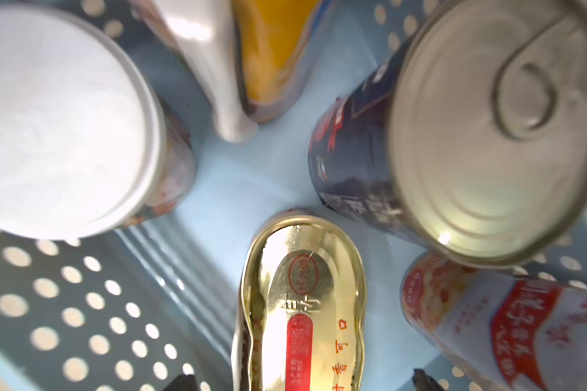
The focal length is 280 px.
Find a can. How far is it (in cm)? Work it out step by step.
Location: (459, 152)
Edges: (402, 46), (567, 227)
Size in pixels = √((567 - 402)² + (227 - 46)²) = 245 px
True size ≈ 7.6 cm
Distance from the camera = focal length × true size / size in pixels = 280 × 7.6 / 245 = 8.7 cm
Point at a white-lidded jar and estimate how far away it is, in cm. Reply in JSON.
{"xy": [53, 150], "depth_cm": 8.9}
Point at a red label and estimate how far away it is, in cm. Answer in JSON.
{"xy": [299, 326], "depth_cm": 14.7}
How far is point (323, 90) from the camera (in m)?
0.17
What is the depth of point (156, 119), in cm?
9.5
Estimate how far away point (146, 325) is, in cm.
15.2
